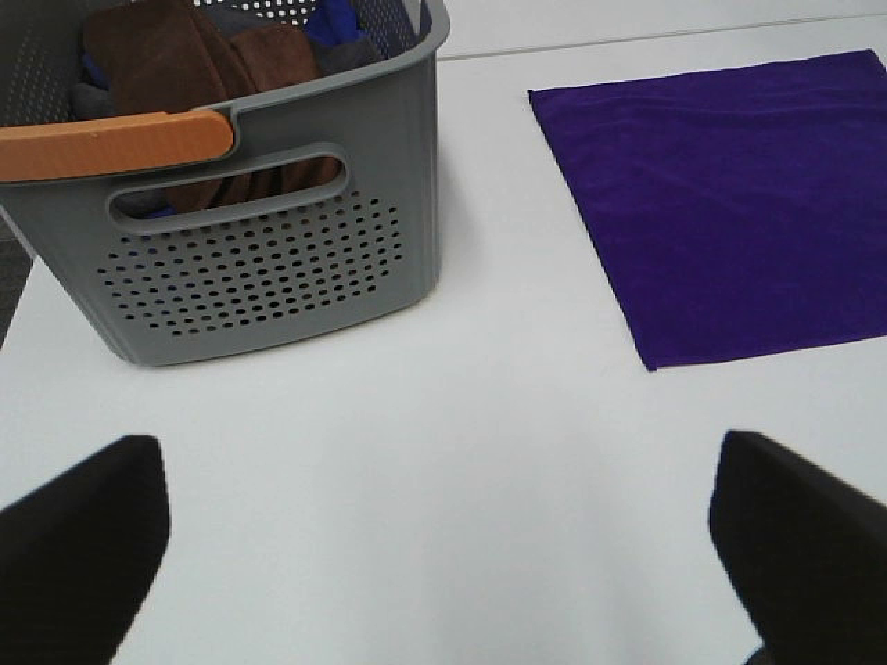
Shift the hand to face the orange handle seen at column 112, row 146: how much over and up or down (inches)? left by 5.6, up by 1.1
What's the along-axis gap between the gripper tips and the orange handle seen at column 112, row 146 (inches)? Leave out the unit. 8.3
